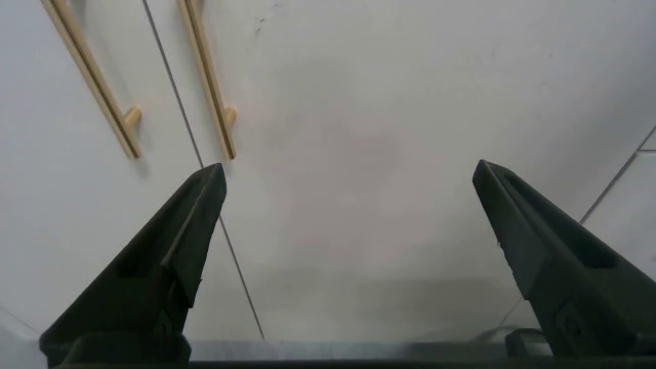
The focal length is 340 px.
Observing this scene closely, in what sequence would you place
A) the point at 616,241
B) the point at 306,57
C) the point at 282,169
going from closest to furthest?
the point at 306,57 → the point at 282,169 → the point at 616,241

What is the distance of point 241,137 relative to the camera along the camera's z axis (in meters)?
0.28

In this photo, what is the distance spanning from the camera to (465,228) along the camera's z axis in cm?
36.7

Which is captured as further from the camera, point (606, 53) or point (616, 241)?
point (616, 241)

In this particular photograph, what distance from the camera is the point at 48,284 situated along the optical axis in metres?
0.45

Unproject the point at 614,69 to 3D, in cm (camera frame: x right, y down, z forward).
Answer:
(20.5, -8.3, 23.7)

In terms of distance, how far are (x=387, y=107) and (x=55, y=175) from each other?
30.8 centimetres

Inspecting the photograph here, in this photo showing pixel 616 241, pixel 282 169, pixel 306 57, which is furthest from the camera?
pixel 616 241

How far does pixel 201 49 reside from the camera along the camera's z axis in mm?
217

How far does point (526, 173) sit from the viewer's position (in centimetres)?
30.9

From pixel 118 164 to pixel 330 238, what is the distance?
0.22 metres

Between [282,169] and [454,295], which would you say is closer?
[282,169]

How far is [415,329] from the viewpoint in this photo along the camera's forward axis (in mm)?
582

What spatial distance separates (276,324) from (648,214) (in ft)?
1.71

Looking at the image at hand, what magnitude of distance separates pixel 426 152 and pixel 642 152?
0.19 metres

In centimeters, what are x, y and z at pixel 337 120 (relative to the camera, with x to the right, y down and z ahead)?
(0.7, -5.1, 26.4)

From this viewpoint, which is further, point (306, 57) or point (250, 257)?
point (250, 257)

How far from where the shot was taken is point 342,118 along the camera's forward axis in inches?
10.36

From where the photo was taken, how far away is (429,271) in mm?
432

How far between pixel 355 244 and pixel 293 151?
0.15 metres

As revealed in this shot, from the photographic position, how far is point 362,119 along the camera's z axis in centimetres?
26.4

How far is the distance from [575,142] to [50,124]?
43.6cm

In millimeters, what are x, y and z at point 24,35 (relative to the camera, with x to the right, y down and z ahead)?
(-199, -98, 215)
